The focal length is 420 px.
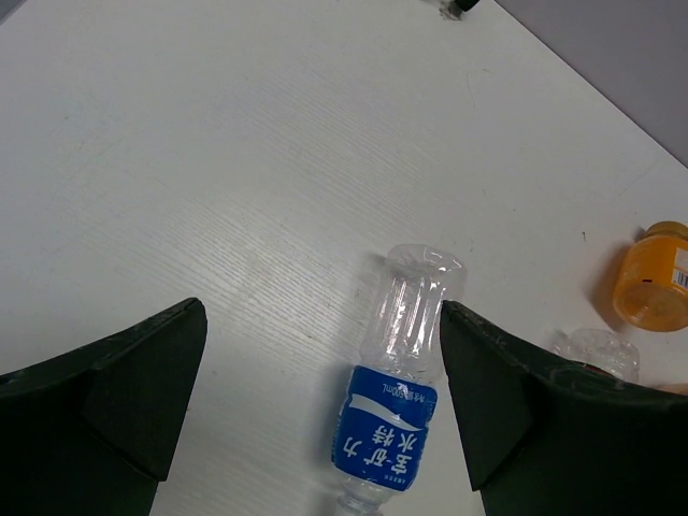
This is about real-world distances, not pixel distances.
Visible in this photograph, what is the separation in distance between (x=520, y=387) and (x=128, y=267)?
0.919ft

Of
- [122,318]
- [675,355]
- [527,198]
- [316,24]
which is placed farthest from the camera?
[675,355]

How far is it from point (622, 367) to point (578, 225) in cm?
15.1

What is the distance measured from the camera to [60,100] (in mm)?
298

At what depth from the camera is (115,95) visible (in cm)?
31.0

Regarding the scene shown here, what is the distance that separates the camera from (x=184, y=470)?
28.5 cm

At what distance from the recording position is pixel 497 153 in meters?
0.412

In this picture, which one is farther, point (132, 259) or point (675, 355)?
point (675, 355)

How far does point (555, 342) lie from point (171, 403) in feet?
1.240

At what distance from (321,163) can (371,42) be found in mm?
133

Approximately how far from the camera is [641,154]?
1.563 feet

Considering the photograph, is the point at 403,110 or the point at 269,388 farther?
the point at 403,110

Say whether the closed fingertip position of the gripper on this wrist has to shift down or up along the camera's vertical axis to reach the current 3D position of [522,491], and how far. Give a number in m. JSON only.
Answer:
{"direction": "down", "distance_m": 0.029}

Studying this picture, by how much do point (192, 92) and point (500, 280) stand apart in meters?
0.309

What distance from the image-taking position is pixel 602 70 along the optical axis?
17.66 inches

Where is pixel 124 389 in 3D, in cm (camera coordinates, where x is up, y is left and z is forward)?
(-2.9, 4.8, 9.4)

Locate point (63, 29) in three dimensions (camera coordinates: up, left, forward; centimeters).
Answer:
(17.1, 20.0, 30.7)

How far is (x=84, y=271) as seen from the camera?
286mm

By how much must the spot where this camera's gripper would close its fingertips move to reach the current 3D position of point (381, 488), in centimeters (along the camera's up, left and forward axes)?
(-12.9, -3.4, 12.0)

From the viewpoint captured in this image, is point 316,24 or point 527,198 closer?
point 316,24

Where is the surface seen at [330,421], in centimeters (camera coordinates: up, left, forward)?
(-12.2, 0.4, 32.0)

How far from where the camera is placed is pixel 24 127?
28.8cm

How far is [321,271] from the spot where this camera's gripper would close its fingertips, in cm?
18.9

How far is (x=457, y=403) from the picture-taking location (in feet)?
0.414

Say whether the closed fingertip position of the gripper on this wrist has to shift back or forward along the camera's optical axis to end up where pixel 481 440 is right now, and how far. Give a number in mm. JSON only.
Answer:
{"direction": "back", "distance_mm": 44}

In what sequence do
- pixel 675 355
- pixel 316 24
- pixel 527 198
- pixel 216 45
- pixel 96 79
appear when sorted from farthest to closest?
pixel 675 355 > pixel 527 198 > pixel 316 24 > pixel 216 45 > pixel 96 79

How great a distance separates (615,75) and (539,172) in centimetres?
14.5
